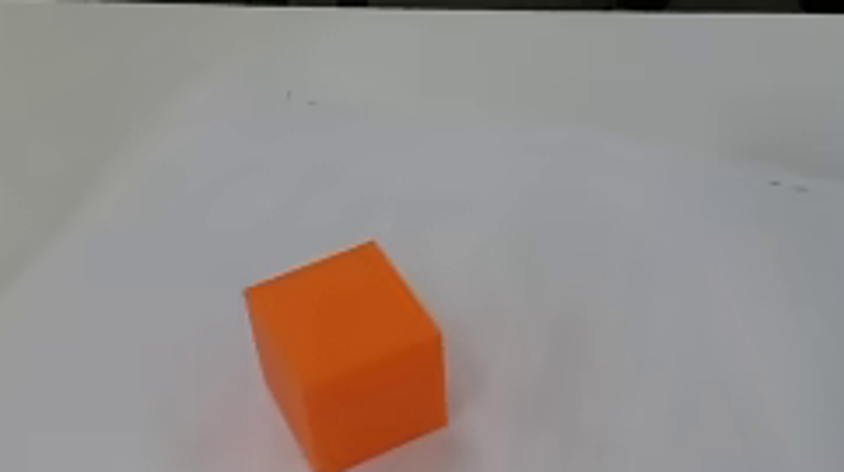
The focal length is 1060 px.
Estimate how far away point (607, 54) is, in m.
0.71
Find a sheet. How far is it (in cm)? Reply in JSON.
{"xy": [646, 309], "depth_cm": 32.1}
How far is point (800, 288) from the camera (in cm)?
32.4
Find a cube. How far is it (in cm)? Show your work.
Location: (348, 358)
Edge pixels: (312, 262), (393, 448)
Span in pixels = sqrt((393 - 312)^2 + (448 - 262)^2) = 203 px
True span ≈ 5.5 cm
Depth = focal length * true span / span in pixels = 1060 * 5.5 / 203 = 28.7 cm
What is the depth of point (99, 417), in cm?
30.8
